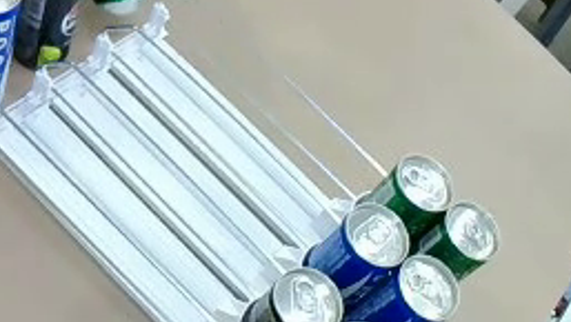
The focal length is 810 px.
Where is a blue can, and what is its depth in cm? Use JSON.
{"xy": [369, 245], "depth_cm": 56.0}
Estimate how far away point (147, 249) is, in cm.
65.9
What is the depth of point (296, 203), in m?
0.729
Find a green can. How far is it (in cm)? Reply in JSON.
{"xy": [463, 240], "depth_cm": 59.3}
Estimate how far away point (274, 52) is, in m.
0.812
